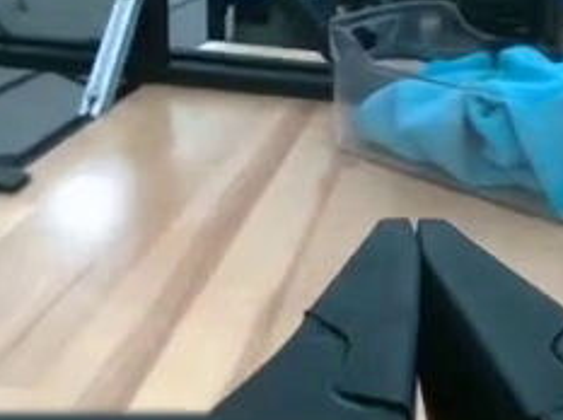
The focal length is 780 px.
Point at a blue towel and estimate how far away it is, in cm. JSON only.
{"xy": [520, 124], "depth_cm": 53.5}
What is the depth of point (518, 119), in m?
0.536
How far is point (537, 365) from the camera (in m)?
0.066
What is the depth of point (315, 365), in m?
0.065
